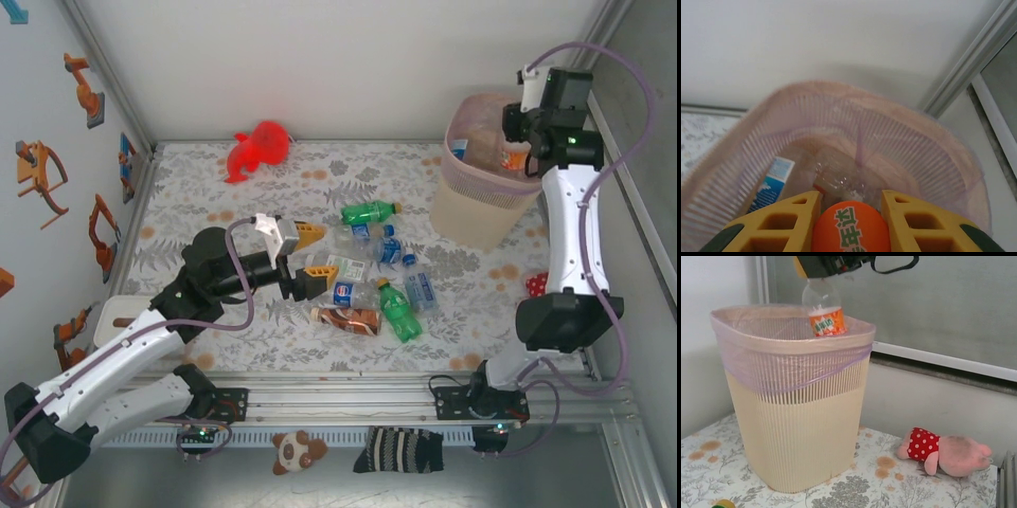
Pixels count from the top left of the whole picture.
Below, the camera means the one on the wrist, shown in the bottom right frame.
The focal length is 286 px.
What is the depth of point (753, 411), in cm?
46.6
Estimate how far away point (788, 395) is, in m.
0.434
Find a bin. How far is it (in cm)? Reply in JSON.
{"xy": [796, 429], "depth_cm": 47.2}
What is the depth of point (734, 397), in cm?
50.8
